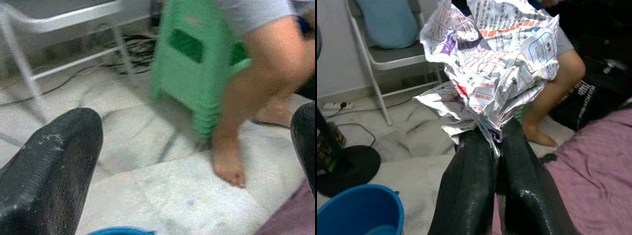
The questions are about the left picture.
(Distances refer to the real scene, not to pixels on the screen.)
The straight-line distance between point (180, 70) and point (265, 126) is 39.9cm.
From where the picture was taken, point (265, 126) is about 115.6cm away.
Relative to the camera, point (146, 127) sits at a depth of 112.5cm.
In camera coordinates, point (181, 41) has a depth of 102.2cm.
Out of point (168, 226) and point (180, 70), the one further from the camera is point (180, 70).
The depth at point (197, 139) is 109.3cm.
The z-distance from the camera to point (218, 159) is 99.7cm.
